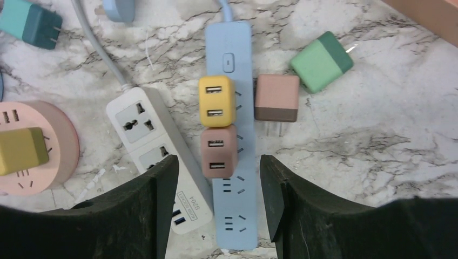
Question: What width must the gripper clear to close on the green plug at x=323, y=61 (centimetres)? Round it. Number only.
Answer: 5

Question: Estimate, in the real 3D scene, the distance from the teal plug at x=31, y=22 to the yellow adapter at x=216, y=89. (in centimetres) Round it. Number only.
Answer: 22

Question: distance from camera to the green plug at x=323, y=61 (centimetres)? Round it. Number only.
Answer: 21

